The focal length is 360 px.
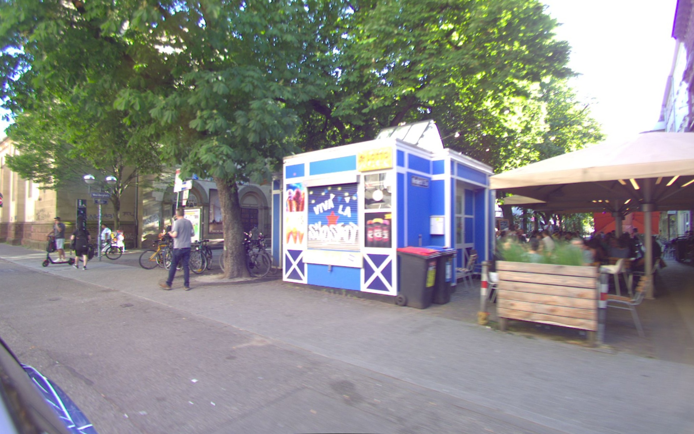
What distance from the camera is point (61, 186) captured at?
18.3 m

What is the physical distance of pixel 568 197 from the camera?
1185 centimetres

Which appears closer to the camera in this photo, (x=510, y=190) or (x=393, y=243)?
(x=393, y=243)

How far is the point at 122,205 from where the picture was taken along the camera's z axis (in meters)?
23.2

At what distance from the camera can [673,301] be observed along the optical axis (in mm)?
7735

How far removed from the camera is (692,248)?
1584cm

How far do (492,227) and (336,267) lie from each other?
5.06 metres

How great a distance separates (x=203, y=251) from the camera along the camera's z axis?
1202 cm

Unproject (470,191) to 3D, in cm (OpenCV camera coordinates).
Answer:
(354, -65, 994)

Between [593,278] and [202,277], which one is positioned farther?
[202,277]

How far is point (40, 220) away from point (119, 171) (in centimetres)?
753

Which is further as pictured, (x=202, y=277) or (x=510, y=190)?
(x=202, y=277)

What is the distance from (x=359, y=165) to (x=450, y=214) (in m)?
2.28

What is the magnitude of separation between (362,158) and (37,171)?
1776 cm

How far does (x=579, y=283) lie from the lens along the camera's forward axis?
472 cm

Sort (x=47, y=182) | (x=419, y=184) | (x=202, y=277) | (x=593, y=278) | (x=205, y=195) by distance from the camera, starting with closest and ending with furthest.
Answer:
1. (x=593, y=278)
2. (x=419, y=184)
3. (x=202, y=277)
4. (x=47, y=182)
5. (x=205, y=195)

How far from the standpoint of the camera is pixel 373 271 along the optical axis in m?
7.11

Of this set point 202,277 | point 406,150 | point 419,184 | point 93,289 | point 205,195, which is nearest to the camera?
point 406,150

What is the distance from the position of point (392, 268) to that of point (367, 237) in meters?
0.80

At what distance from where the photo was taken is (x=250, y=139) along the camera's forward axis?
8245mm

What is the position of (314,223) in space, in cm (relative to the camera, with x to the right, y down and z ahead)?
(-62, 17, 813)

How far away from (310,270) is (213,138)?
4.09 meters

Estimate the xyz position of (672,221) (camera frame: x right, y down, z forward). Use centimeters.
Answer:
(3531, 64, 3848)
